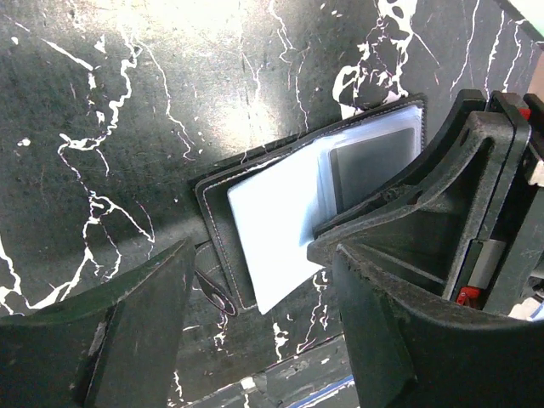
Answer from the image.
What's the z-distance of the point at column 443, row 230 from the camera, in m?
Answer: 0.16 m
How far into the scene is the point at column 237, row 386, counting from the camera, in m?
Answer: 0.26 m
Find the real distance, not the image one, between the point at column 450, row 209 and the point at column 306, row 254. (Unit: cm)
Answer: 9 cm
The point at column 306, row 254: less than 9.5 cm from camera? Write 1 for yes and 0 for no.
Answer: 0
